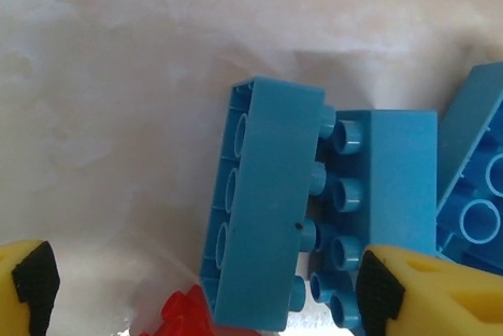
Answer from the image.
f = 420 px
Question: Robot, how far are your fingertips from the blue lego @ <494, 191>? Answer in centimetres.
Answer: 9.1 centimeters.

